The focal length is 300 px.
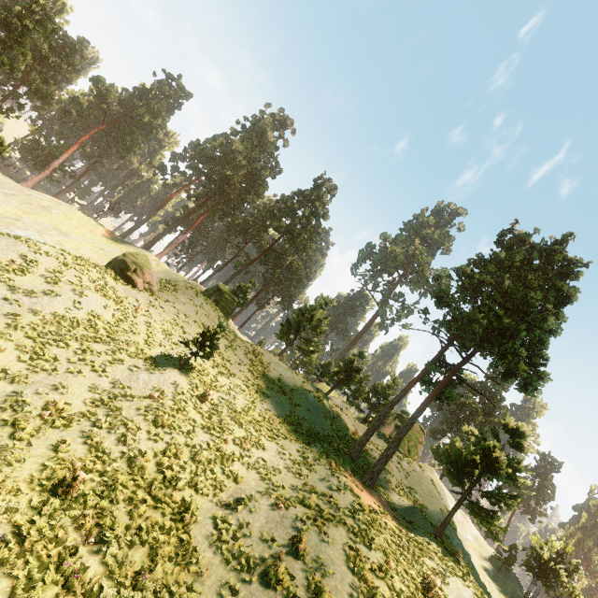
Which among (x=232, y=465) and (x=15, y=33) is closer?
(x=232, y=465)

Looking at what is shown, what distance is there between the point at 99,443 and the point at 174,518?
382 centimetres

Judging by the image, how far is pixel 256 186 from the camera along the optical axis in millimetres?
57031

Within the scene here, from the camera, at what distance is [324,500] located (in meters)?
13.4

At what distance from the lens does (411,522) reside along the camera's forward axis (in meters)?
18.3

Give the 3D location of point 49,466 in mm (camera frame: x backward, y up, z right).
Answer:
(-9078, -5092, -7589)

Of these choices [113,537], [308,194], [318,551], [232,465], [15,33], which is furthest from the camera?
[308,194]

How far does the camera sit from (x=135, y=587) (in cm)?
719

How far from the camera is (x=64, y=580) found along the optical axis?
660 cm

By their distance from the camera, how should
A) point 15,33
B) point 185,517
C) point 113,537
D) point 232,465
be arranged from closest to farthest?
point 113,537, point 185,517, point 232,465, point 15,33

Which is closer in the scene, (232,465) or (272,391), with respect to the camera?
(232,465)

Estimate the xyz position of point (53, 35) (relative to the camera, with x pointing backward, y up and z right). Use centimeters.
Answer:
(-3578, 3159, -2935)

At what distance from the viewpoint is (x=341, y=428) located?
26625 mm

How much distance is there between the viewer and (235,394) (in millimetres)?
19281

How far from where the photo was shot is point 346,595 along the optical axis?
9203 mm

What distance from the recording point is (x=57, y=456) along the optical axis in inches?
378

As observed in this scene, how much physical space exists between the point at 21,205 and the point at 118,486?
5015 centimetres

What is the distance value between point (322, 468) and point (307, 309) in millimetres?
20678

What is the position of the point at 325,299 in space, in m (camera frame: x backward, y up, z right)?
(-36.38, -0.06, 3.24)

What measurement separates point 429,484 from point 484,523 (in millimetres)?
14430

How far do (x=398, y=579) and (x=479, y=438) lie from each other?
11.5 m

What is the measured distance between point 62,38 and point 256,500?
2622 inches

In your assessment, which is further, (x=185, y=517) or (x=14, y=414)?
(x=14, y=414)
